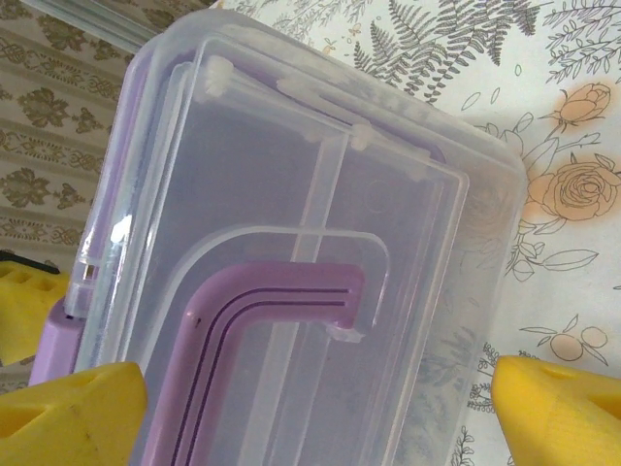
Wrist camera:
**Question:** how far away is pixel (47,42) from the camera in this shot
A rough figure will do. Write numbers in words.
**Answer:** twenty-five inches

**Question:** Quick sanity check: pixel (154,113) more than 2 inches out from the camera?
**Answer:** yep

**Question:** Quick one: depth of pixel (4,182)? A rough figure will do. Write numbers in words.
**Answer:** twenty-four inches

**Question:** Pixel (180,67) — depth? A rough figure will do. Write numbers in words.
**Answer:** four inches

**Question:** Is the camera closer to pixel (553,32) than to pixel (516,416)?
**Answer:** nope

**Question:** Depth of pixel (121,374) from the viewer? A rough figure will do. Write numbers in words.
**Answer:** three inches

